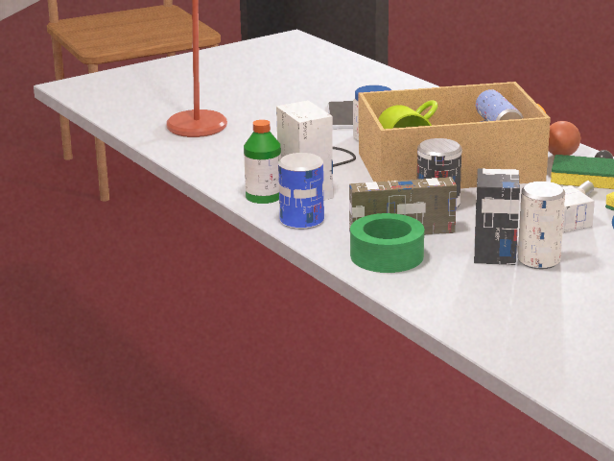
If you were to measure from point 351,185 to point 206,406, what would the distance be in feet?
3.253

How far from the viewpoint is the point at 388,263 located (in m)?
2.009

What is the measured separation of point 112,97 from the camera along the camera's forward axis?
2779 mm

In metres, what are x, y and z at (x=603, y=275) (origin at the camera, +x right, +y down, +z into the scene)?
(0.452, 0.068, 1.996)

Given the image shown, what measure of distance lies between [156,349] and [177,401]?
0.811 ft

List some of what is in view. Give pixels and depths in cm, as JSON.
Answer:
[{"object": "box", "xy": [408, 201], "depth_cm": 210.6}]

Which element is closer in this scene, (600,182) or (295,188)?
(295,188)

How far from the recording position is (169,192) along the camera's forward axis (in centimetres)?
403.1

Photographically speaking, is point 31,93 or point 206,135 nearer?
point 206,135

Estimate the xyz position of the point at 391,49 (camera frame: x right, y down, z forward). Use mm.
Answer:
(344, -734, 5314)

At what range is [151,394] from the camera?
2984mm

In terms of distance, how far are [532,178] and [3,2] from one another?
157.63 inches

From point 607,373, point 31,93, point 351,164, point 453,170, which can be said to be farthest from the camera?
point 31,93

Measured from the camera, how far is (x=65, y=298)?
3.415 meters

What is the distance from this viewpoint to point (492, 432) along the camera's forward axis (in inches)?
111.01

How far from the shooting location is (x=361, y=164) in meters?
2.414

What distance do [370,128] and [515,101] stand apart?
0.307 m

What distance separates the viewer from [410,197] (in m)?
2.103
